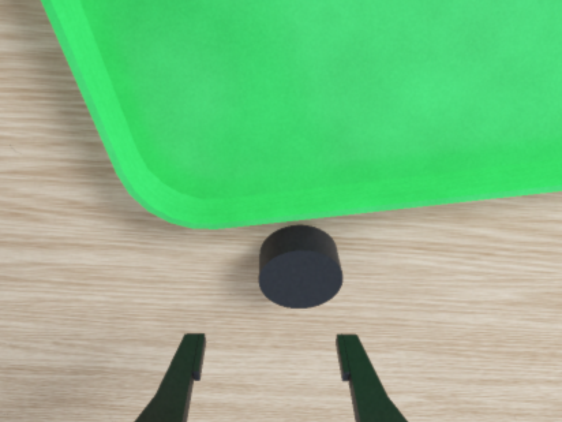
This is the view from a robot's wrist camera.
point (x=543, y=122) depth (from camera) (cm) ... 15
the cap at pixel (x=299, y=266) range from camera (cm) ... 17
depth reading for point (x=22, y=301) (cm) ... 21
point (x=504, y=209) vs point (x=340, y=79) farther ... point (x=504, y=209)
